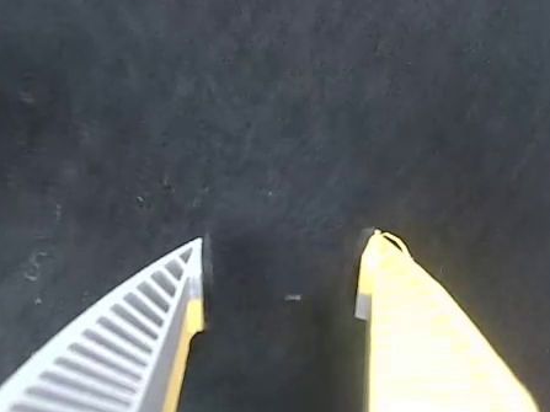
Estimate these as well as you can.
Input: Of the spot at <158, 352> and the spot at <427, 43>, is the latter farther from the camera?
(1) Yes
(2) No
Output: (1)
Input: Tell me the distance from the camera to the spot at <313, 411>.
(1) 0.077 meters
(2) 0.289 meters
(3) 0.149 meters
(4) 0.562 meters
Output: (3)
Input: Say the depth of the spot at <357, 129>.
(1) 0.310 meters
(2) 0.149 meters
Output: (2)
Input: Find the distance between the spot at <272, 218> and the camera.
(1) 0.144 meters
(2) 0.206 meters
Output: (1)
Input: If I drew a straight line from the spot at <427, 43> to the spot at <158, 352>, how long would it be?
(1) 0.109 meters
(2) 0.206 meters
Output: (1)
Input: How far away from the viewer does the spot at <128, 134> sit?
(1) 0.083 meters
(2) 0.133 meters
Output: (2)
